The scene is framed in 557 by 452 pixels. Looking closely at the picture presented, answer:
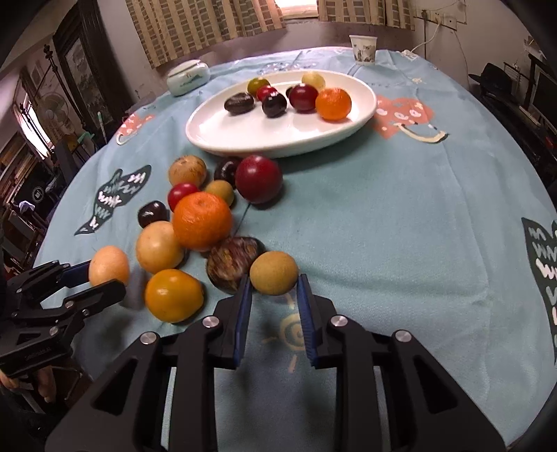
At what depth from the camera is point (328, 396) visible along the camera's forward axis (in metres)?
0.090

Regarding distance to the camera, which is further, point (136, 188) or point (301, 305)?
point (136, 188)

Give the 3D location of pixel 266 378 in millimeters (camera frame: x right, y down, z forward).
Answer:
(-5, 89, 103)

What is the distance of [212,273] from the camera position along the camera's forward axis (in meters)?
0.135

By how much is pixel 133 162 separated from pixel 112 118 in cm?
151.5

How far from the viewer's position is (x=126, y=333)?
13.3cm

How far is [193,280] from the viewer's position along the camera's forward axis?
0.440 ft

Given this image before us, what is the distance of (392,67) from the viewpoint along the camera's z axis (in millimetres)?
362

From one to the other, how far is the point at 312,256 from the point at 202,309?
0.088 metres

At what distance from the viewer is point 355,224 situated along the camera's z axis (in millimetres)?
155

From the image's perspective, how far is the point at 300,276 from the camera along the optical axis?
11.4 centimetres

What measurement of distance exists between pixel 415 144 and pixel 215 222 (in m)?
0.225

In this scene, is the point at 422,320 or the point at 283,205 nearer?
the point at 422,320

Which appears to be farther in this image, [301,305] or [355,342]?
[301,305]

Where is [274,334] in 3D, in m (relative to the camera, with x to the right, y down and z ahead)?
(-0.001, 0.066, 0.121)

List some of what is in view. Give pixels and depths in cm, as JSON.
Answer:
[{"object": "yellow-orange fruit", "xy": [173, 295], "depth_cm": 12.1}, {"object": "dark wrinkled fruit", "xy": [232, 263], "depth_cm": 13.4}, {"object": "small tan fruit", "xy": [274, 273], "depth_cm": 11.0}, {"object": "red plum", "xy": [258, 179], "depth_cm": 16.5}]

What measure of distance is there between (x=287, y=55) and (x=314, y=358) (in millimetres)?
757

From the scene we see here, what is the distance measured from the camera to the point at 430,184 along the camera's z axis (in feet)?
0.522
